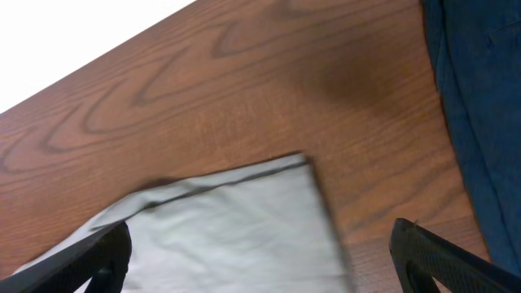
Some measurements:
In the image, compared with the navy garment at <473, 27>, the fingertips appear lower.
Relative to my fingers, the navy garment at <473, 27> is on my right.
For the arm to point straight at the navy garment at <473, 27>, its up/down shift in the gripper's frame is 7.0 centimetres up.
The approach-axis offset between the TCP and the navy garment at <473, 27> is 18.6 centimetres.
